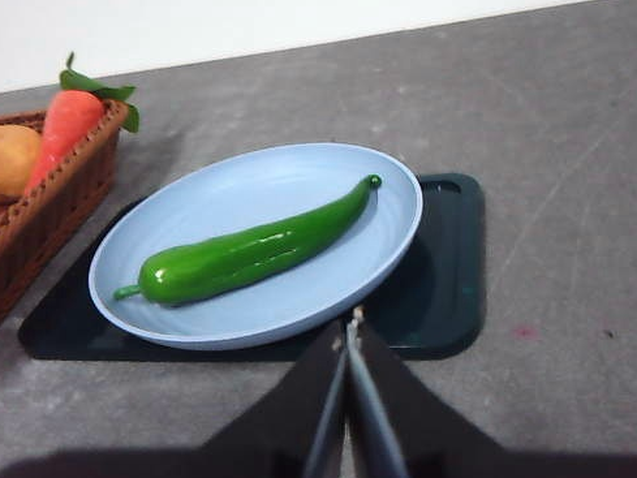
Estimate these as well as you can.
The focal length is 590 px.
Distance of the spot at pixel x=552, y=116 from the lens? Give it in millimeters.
443 mm
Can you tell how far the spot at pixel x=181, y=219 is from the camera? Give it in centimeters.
41.1 cm
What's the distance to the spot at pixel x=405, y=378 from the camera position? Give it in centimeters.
10.1 cm
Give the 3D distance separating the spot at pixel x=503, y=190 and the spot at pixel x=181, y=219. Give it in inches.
8.6 in
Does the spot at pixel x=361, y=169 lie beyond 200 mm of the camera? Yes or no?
Yes
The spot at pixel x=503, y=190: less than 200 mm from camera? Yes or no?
No
